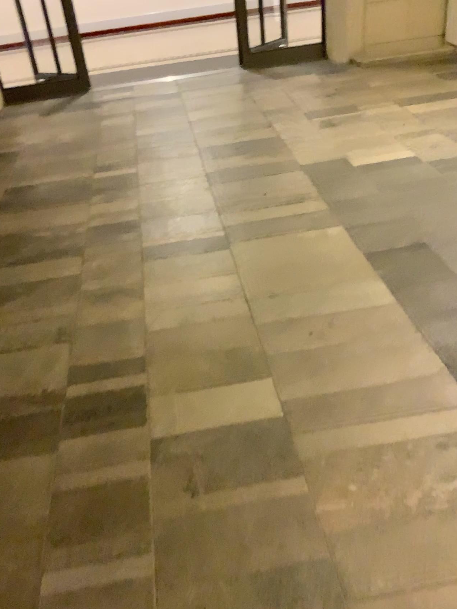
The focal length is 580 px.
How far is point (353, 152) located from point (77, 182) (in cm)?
185

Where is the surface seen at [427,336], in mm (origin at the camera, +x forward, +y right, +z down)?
(2192, 745, 122)

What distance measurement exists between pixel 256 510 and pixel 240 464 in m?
0.17

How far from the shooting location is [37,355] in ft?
7.65

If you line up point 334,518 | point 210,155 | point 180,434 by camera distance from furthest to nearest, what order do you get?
point 210,155, point 180,434, point 334,518

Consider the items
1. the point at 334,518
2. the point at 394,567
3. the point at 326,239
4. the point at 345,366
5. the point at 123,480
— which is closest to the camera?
the point at 394,567

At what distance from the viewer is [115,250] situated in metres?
3.03

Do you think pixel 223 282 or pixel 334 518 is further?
pixel 223 282

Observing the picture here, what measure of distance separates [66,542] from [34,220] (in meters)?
2.31

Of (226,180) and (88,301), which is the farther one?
(226,180)

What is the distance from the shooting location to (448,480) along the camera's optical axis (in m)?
1.65

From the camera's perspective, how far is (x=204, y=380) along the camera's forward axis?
83.0 inches

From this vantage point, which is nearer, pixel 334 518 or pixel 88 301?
pixel 334 518

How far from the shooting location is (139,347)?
231 centimetres

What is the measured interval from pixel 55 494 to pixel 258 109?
3936 millimetres

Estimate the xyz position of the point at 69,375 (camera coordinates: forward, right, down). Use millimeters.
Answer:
(2213, -611, 270)

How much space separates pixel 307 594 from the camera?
55.5 inches

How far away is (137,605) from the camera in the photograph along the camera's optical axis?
142 centimetres

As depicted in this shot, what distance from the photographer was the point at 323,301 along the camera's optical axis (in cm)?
246

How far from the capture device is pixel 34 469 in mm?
1826

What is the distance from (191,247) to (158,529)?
1.65m

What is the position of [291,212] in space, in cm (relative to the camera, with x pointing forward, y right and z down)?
(321, 35, -51)

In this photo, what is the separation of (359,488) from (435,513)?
0.21 m
